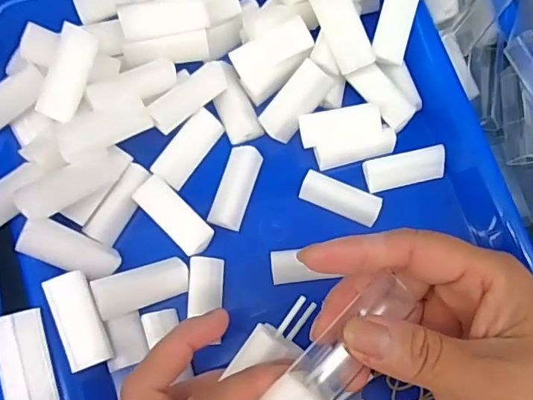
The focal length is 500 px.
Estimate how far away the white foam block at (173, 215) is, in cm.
27.3
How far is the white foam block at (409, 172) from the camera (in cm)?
29.0
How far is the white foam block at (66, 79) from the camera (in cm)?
24.5
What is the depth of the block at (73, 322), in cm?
24.2
